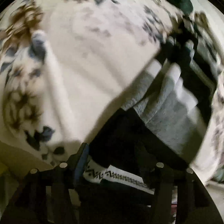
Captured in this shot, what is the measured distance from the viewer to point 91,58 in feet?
0.345

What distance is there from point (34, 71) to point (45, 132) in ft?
0.224

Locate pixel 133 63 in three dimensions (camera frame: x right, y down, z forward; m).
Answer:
(0.028, -0.062, 0.123)

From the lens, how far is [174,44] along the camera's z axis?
15.7cm

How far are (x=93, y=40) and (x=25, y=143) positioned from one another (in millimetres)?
144

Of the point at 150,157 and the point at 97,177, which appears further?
the point at 97,177

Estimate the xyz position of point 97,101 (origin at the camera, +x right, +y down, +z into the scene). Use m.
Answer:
(-0.016, -0.012, 0.114)

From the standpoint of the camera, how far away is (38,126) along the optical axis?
92 millimetres

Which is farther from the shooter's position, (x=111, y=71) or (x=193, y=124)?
(x=193, y=124)

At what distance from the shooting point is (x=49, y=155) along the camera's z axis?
9.6cm

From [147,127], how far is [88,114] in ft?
0.245

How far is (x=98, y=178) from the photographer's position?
0.342ft

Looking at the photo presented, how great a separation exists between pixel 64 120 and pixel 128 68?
0.094 meters

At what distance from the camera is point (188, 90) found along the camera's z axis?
0.156m

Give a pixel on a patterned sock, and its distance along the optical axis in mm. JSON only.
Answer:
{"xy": [110, 175], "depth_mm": 108}

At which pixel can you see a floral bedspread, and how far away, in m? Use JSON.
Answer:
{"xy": [79, 72], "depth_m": 0.103}

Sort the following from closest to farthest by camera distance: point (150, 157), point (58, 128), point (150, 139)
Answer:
1. point (150, 157)
2. point (58, 128)
3. point (150, 139)

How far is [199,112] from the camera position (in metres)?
0.166

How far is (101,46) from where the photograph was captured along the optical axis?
10.8 centimetres
